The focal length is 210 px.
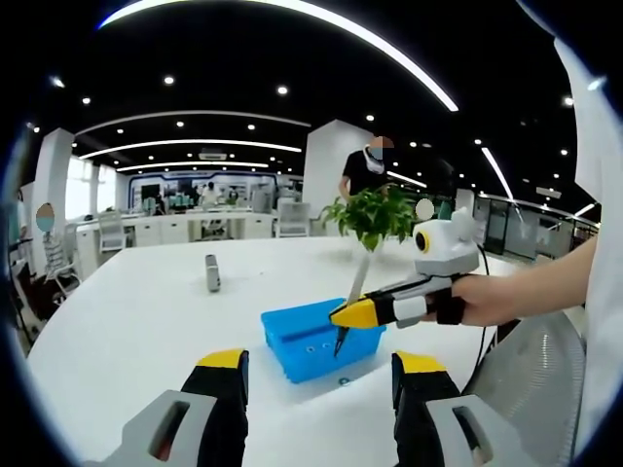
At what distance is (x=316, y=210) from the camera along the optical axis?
3607 millimetres

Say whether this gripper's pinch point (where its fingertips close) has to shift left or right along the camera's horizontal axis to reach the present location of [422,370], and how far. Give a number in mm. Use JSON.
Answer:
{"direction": "right", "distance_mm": 44}

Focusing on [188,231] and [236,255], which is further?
[188,231]

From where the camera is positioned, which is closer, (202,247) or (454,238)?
(454,238)

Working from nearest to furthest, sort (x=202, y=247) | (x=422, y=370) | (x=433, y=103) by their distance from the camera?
1. (x=422, y=370)
2. (x=202, y=247)
3. (x=433, y=103)

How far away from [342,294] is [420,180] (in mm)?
5091

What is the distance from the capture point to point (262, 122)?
3498 mm

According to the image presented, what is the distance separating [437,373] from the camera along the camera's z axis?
7.4 cm

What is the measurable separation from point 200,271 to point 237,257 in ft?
0.685

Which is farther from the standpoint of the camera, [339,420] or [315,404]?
[315,404]

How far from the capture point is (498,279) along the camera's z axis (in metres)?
0.169

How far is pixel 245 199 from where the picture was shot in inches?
195.74

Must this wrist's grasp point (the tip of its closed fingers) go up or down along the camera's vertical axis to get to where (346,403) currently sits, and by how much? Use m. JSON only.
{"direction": "down", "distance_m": 0.125}

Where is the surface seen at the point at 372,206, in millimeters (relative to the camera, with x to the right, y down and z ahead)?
(178, -174, 727)

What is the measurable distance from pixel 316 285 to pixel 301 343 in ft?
0.881

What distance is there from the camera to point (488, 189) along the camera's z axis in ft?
13.369

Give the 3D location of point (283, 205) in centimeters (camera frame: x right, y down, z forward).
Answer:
(-58.6, -71.1, 292.0)

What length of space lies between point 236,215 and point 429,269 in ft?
9.349

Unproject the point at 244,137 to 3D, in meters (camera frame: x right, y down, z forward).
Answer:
(-1.931, -2.854, 4.179)

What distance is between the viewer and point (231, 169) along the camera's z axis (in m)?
4.716

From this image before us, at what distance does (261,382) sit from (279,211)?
2859 mm

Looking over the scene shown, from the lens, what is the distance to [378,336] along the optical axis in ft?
0.962

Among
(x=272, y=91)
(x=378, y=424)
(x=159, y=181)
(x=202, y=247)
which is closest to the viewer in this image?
(x=378, y=424)

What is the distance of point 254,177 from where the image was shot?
16.082 feet

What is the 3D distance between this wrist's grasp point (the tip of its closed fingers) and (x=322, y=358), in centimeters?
14.4

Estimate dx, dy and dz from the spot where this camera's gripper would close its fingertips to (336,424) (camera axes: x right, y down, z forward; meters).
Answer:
(0.010, 0.132, 0.056)

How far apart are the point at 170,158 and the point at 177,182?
814 millimetres
